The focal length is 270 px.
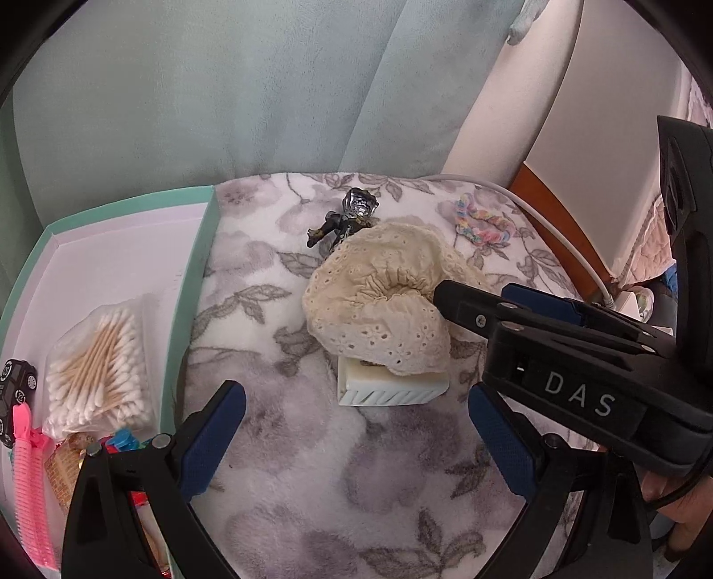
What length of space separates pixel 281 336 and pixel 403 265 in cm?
7.9

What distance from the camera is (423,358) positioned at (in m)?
0.113

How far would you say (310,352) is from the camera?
152 mm

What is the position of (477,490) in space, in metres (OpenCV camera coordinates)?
(0.068, 0.101, 0.115)

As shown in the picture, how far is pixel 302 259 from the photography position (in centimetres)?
18.9

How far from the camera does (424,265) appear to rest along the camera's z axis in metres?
0.130

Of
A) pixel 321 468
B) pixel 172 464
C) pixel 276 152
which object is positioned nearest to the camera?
pixel 172 464

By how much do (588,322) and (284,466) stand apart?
17.7 centimetres

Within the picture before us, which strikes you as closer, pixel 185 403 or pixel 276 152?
pixel 185 403

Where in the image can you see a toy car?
(16, 383)

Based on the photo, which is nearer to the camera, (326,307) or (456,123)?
(326,307)

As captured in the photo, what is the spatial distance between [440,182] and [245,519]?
1.131ft

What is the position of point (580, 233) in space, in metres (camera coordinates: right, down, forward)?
(0.253, -0.082, 0.220)

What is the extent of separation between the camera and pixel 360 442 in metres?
0.127

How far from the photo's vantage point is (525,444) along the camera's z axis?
0.205 ft

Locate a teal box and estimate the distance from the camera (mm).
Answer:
(196,285), 153 mm

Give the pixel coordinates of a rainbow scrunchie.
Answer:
(481, 223)

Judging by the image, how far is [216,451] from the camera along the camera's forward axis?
0.076m

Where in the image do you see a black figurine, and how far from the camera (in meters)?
(352, 218), 0.183 meters

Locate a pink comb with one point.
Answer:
(27,481)

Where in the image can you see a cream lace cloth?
(379, 307)

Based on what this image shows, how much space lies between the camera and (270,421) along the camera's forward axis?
4.97 inches

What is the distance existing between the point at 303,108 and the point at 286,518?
287 millimetres
